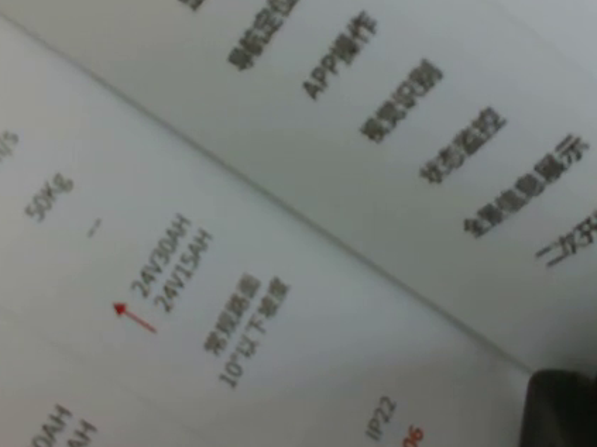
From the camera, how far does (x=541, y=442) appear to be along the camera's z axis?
98 mm

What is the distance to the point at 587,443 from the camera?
0.087m

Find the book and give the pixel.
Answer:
(79, 305)

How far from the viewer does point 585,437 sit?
8.9 cm

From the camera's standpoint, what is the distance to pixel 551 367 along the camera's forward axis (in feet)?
0.386

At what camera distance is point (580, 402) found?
3.87 inches

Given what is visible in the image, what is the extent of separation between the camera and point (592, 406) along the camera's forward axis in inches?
3.84
